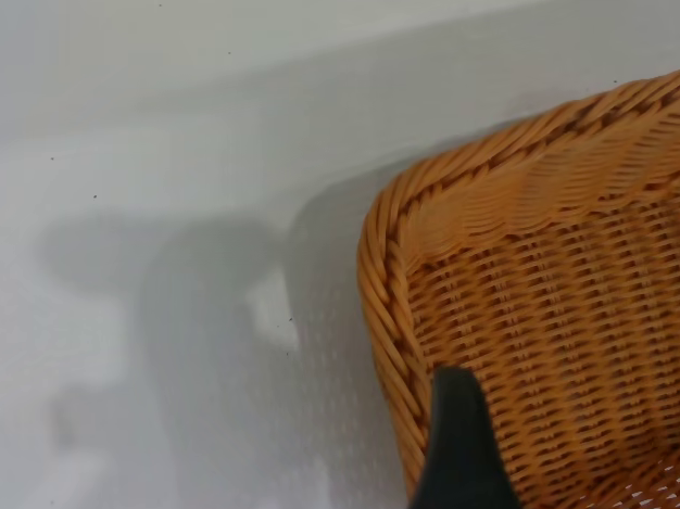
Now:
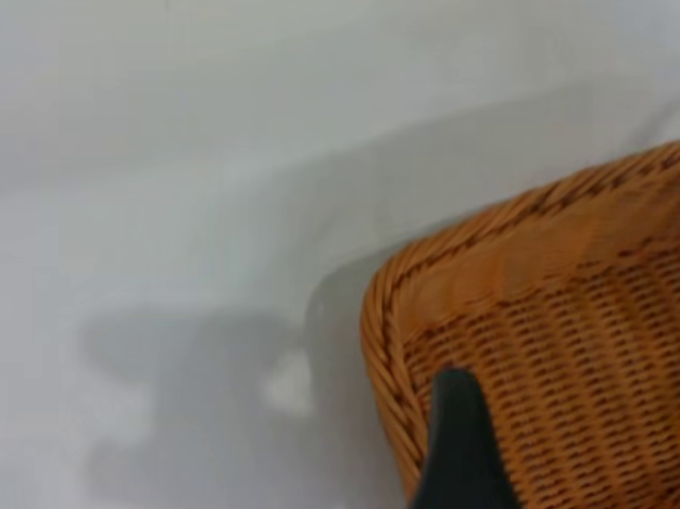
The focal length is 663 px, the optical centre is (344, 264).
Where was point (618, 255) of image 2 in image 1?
[643, 189]
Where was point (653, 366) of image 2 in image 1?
[670, 313]
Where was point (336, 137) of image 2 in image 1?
[333, 31]
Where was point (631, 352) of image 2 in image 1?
[648, 297]
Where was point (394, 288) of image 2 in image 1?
[401, 213]
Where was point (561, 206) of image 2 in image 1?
[601, 125]
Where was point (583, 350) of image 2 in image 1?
[597, 292]
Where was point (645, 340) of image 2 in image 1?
[664, 284]
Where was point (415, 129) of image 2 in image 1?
[425, 28]
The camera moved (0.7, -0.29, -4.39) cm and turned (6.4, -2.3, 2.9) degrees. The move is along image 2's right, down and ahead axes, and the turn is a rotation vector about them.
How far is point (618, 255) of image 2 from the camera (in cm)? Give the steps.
Match in image 1: (643, 189)
Lens distortion: small
With the camera's turn undone = (643, 189) rotated by (-6.4, 2.3, -2.9) degrees = (671, 247)
Parallax in x = 671 - 618 = 53 px
Pixels from centre = 671 - 344 = 327 px
Depth = (focal length × move right - pixels from centre × move ahead) / parallax = (663 × 0.7 - 327 × (-4.39)) / 53 = (464.1 - (-1435.53)) / 53 = 1899.63 / 53 = 35.8 cm
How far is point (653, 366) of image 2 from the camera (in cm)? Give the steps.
Match in image 1: (670, 313)
Lens distortion: small
With the camera's turn undone = (670, 313) rotated by (-6.4, 2.3, -2.9) degrees = (712, 372)
Parallax in x = 712 - 653 = 59 px
Pixels from centre = 712 - 344 = 368 px
Depth = (focal length × move right - pixels from centre × move ahead) / parallax = (663 × 0.7 - 368 × (-4.39)) / 59 = (464.1 - (-1615.52)) / 59 = 2079.62 / 59 = 35.2 cm
